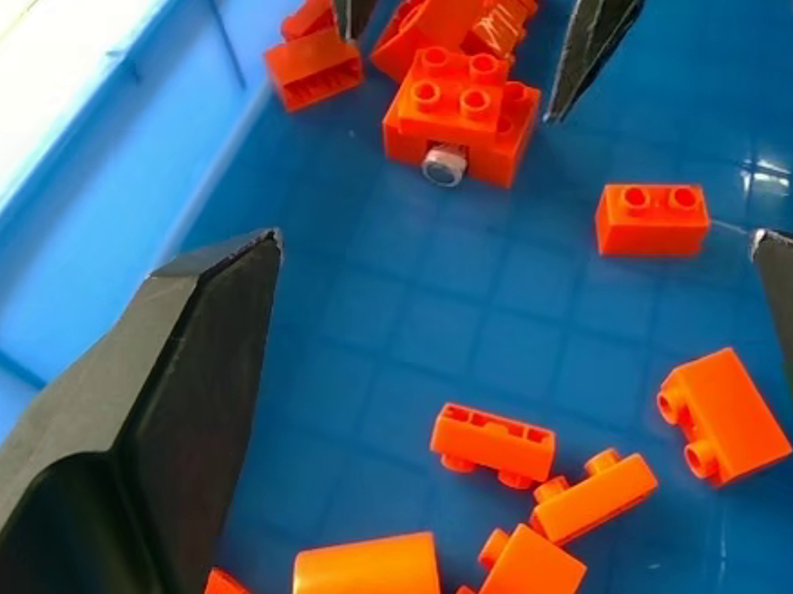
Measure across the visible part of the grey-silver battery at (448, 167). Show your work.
Physical span ≈ 1.4 cm
Endpoints: (424, 155), (463, 175)
Apparent span = √((463 - 424)² + (175 - 155)²) = 44 px
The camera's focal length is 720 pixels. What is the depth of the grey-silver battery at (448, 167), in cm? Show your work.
Distance = focal length · physical span / apparent span = 720 · 1.4 / 44 = 22.9 cm
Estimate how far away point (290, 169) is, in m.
0.237
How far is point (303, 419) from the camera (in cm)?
19.2
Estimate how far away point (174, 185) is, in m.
0.217
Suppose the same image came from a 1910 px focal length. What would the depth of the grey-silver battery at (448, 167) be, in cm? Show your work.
Distance = focal length · physical span / apparent span = 1910 · 1.4 / 44 = 60.8 cm
